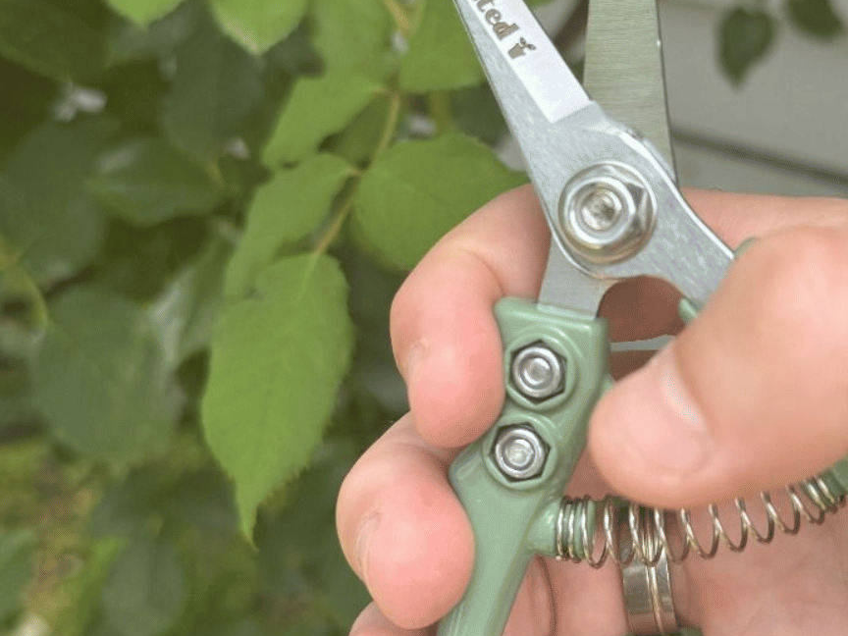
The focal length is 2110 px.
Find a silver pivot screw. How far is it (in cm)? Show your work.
Position in the image: (606, 213)
Edges: (586, 260), (624, 166)
Size in the image = sqrt((624 - 586)**2 + (260 - 166)**2) = 101 px
Real size ~ 1.5 cm
Depth = focal length * real size / size in the image = 2110 * 1.5 / 101 = 31.3 cm
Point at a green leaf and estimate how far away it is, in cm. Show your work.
Position in the image: (276, 375)
Edges: (246, 534), (311, 254)
Size in the image = sqrt((311 - 246)**2 + (534 - 254)**2) = 287 px
Real size ~ 4.5 cm
Depth = focal length * real size / size in the image = 2110 * 4.5 / 287 = 33.1 cm
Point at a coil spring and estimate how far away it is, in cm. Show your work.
Position in the image: (653, 535)
Edges: (556, 541), (841, 505)
Size in the image = sqrt((841 - 556)**2 + (541 - 505)**2) = 287 px
Real size ~ 4.4 cm
Depth = focal length * real size / size in the image = 2110 * 4.4 / 287 = 32.3 cm
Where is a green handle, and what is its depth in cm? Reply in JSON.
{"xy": [482, 628], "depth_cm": 32.1}
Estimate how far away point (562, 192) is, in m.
0.319
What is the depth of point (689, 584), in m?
0.390
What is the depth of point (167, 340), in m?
0.418
